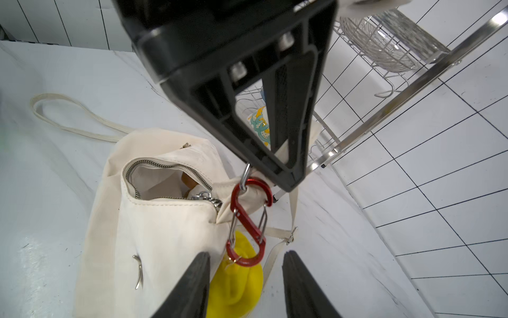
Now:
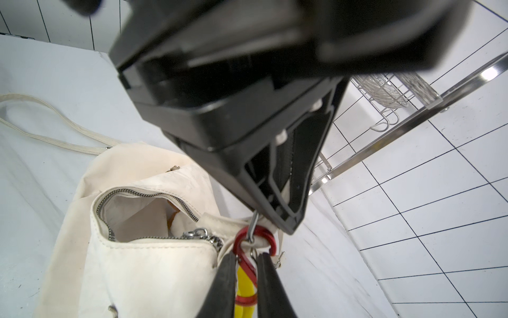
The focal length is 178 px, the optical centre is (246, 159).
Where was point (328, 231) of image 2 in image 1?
[341, 208]
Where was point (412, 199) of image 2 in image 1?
[430, 170]
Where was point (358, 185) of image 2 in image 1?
[372, 161]
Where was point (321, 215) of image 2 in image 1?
[333, 192]
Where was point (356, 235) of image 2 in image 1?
[371, 212]
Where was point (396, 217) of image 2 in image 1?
[413, 191]
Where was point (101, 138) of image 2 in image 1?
[121, 128]
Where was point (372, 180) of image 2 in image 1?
[386, 155]
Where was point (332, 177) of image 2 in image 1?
[339, 150]
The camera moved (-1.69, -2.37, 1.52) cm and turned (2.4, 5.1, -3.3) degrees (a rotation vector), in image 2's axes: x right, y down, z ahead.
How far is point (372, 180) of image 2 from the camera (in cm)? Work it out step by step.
Same point in image 1: (386, 155)
Lens distortion: small
Without the rotation = (386, 155) rotated by (-2.4, -5.1, 3.3) degrees = (362, 170)
Parallax in x = 362 − 372 = -10 px
Pixels from centre = 362 − 246 = 116 px
Depth = (focal length × move right − pixels from centre × move ahead) / parallax = (178 × (-1.69) − 116 × 1.52) / (-10) = (-300.82 − 176.32) / (-10) = -477.14 / (-10) = 47.7 cm
